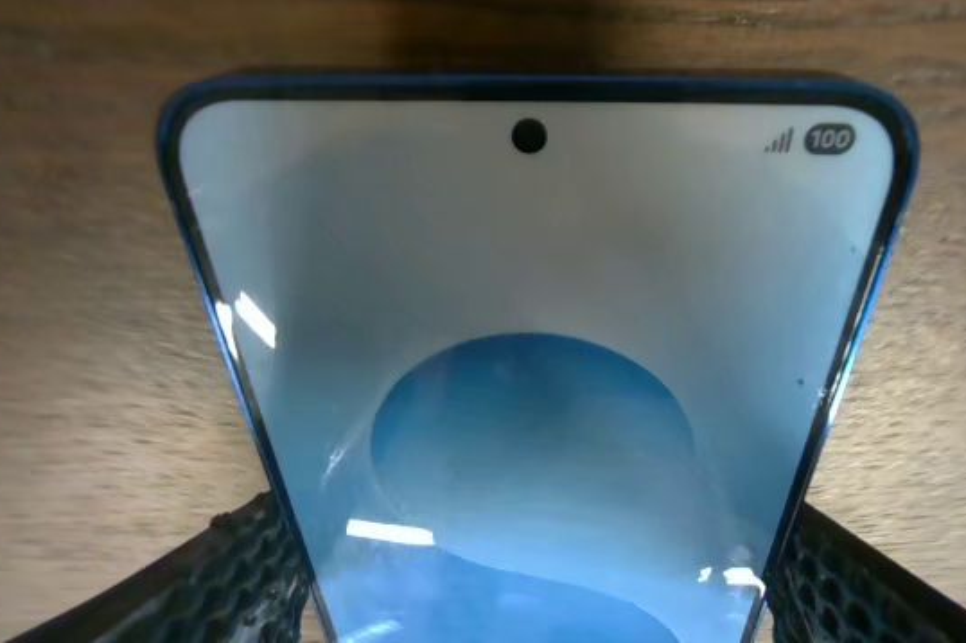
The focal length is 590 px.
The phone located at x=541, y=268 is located 2 in from the end effector's fingertips.
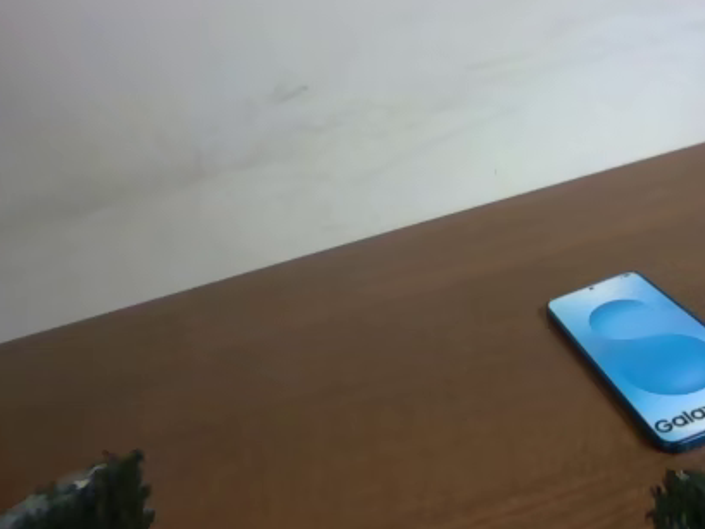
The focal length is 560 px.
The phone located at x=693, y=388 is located 11 in from the end effector's fingertips.
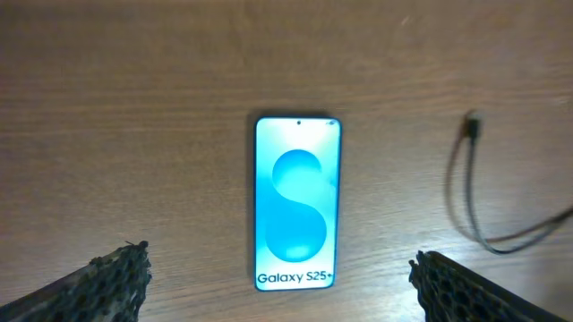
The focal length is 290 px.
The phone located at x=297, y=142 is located 6 in from the end effector's fingertips.
